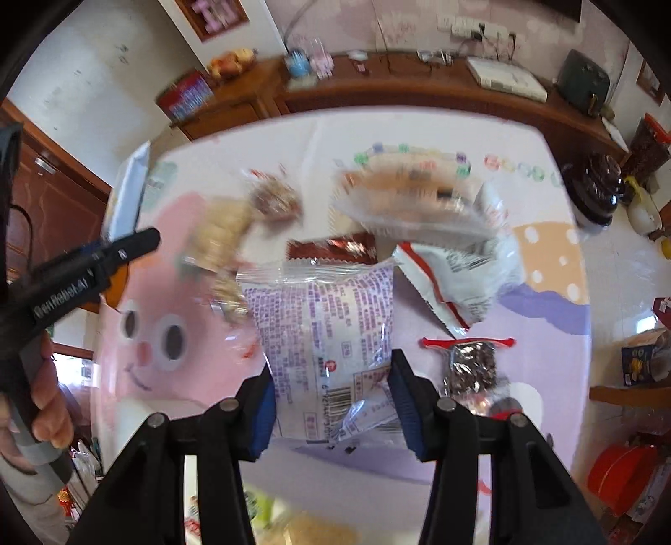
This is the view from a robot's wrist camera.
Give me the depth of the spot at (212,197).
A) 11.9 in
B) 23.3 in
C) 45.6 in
A
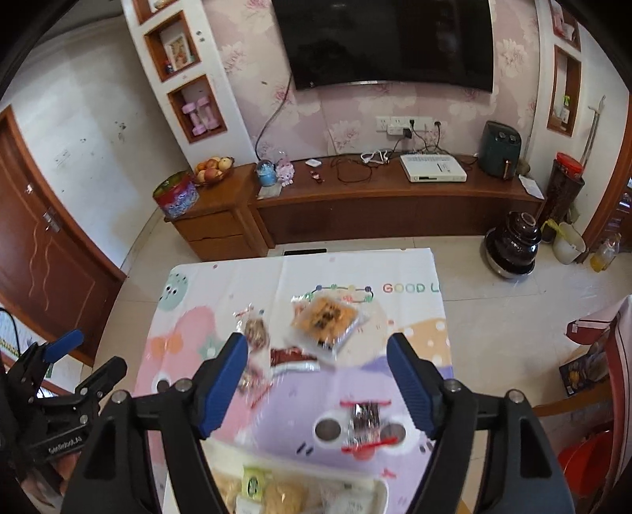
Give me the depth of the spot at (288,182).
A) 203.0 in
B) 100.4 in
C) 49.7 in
C
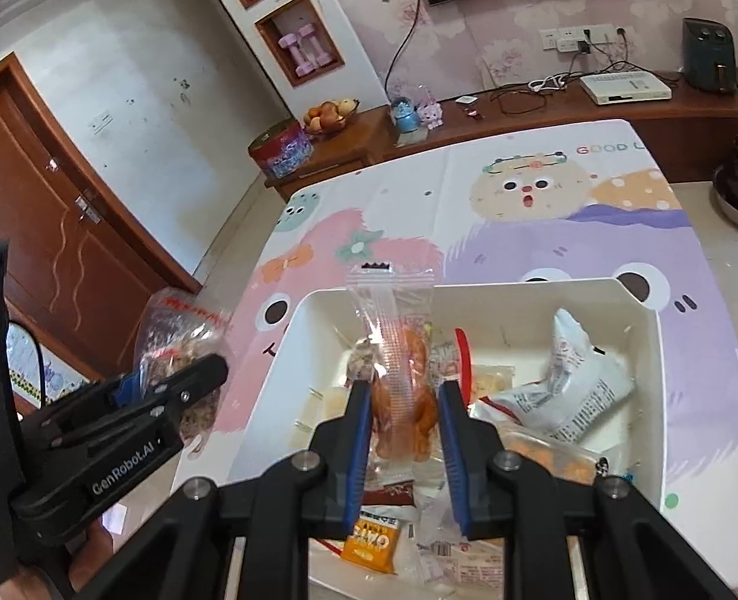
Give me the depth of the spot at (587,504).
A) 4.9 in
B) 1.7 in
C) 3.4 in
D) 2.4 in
D
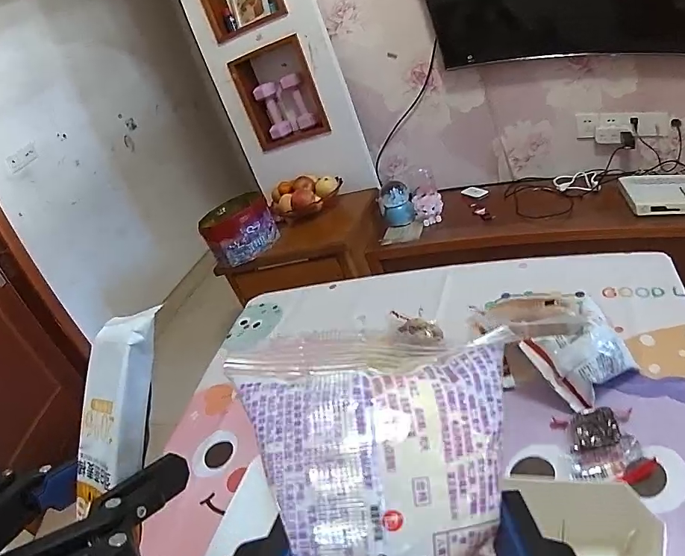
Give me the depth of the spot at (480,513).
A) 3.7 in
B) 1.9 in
A
